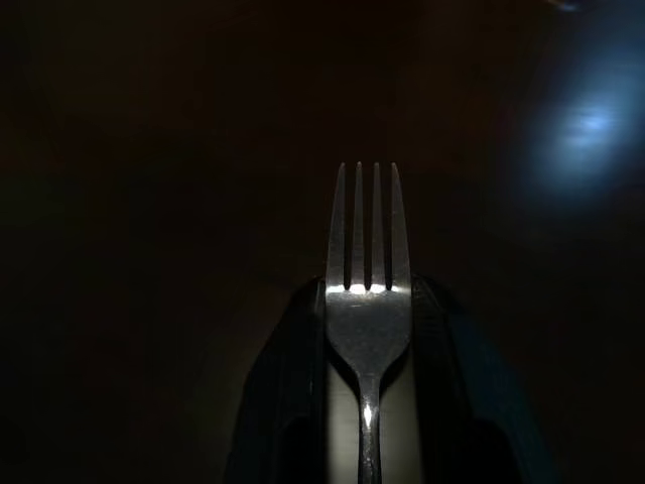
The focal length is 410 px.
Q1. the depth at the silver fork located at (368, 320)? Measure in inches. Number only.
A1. 3.8

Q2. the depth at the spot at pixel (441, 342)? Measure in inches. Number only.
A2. 3.1

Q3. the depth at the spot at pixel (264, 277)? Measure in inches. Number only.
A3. 4.6

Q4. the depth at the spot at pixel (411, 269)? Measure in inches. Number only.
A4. 4.6

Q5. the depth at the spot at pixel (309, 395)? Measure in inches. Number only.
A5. 2.7

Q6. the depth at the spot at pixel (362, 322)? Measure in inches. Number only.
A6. 3.8

